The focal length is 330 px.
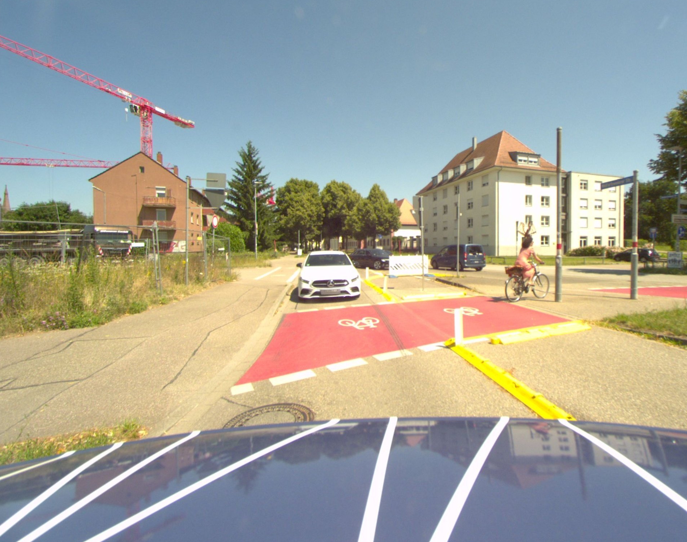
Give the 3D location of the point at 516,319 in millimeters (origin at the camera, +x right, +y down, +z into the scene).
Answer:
(3849, 1072, 6811)

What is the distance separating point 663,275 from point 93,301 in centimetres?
2357

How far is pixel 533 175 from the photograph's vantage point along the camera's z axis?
4014 cm

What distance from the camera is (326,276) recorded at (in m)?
9.71

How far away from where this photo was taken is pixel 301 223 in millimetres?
68323

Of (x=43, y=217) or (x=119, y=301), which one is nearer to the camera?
(x=119, y=301)

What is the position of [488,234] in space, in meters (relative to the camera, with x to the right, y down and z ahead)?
(19.68, -4.93, 41.47)

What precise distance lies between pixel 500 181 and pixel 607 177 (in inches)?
745

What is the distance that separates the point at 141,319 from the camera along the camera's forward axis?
8049 millimetres

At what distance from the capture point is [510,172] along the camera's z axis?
39394mm

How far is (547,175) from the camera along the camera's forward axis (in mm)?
40598

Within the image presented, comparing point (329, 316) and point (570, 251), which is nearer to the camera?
point (329, 316)

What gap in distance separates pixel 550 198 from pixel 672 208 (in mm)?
25425

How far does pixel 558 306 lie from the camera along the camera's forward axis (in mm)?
7783

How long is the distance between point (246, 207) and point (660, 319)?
53.1 meters

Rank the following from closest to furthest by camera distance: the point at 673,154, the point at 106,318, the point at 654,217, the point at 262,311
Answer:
the point at 106,318 → the point at 262,311 → the point at 673,154 → the point at 654,217

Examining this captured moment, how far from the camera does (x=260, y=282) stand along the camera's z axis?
1662 cm

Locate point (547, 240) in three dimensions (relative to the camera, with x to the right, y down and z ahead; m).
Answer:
(28.16, -4.11, 41.30)

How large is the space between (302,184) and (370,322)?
7661cm

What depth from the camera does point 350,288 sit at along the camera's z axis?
30.4 ft

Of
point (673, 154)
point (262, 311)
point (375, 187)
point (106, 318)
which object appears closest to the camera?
point (106, 318)

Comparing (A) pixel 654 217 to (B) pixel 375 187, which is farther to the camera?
(A) pixel 654 217

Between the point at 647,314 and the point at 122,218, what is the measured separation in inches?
1942
